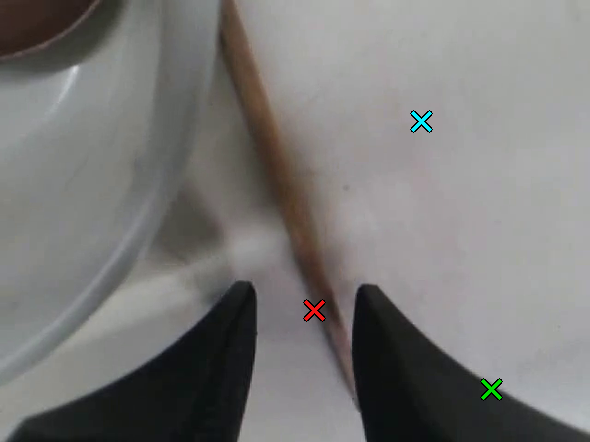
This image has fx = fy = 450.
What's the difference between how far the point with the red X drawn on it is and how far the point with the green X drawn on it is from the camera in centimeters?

5.6 centimeters.

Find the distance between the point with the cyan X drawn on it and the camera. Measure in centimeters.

11.3 centimeters.

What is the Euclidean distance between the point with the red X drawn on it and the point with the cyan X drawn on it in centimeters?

5.9 centimeters.

